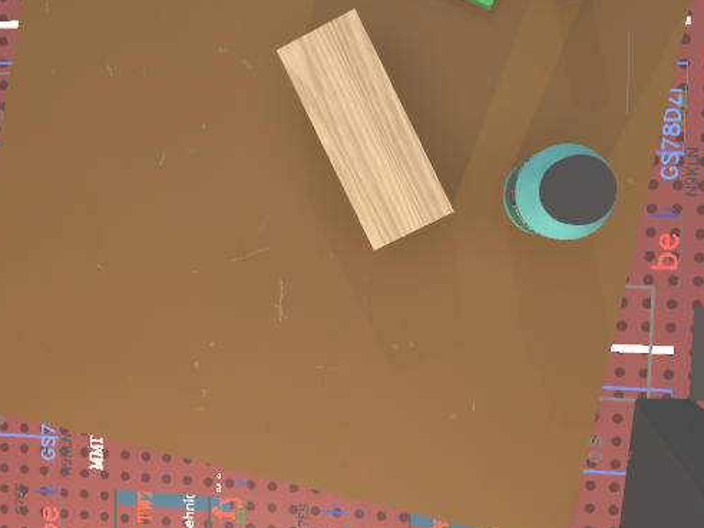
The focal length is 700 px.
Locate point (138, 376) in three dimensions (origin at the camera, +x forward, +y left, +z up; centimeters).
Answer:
(42.1, 12.9, -6.8)

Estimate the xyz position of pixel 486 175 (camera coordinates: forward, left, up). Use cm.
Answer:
(39.0, -7.6, 5.0)

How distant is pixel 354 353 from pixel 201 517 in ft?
0.45

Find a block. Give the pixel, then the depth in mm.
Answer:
(364, 129), 335 mm

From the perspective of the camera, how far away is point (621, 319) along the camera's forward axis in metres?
0.39

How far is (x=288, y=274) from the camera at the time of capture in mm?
406

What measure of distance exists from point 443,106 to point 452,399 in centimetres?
16.7

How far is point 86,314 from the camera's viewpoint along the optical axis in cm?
42.2

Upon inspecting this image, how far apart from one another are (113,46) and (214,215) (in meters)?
0.12

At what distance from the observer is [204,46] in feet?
1.32

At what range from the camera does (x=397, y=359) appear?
1.322 feet

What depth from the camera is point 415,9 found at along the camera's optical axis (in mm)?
388

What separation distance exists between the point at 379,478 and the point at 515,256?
151mm

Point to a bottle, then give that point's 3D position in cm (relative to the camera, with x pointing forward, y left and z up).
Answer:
(561,192), at (29.5, -8.9, 3.0)

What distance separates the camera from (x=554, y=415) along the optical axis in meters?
0.40

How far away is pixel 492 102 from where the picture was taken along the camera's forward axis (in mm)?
387
